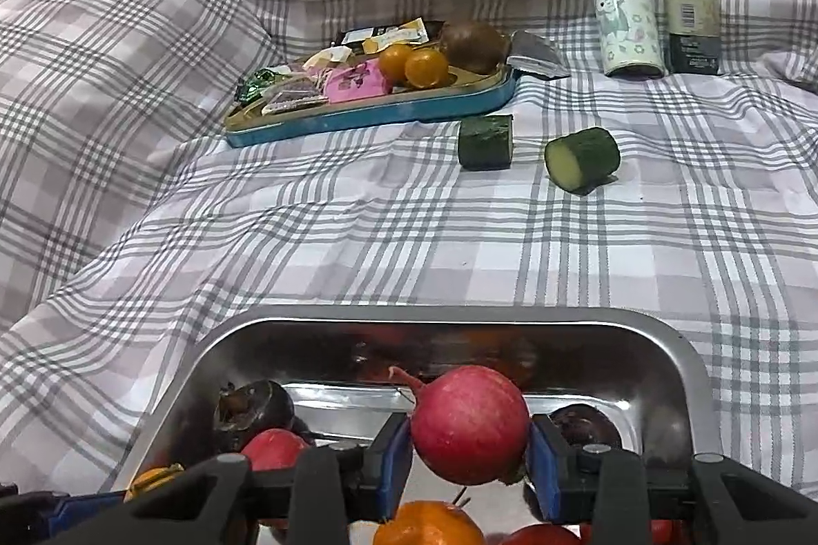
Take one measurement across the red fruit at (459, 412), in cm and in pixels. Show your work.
Real size ~ 3.2 cm
Endpoints: (459, 366), (461, 485)
Apparent size = sqrt((461 - 459)**2 + (485 - 366)**2) = 119 px
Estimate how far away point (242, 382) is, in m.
0.255
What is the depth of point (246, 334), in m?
0.257
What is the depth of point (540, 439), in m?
0.119
